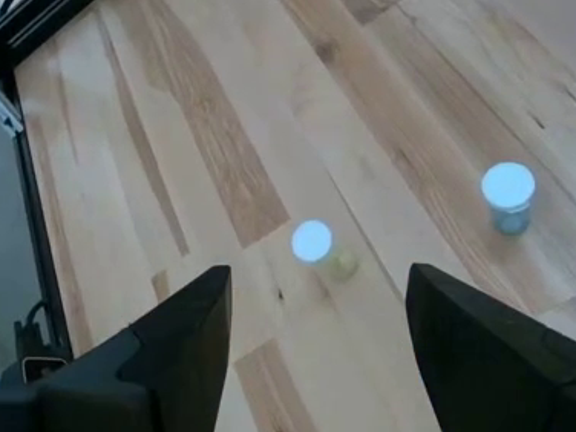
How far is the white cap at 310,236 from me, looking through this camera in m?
0.311
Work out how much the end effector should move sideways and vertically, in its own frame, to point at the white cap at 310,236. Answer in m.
right: 0.011 and down: 0.074
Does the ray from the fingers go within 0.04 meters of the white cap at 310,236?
no
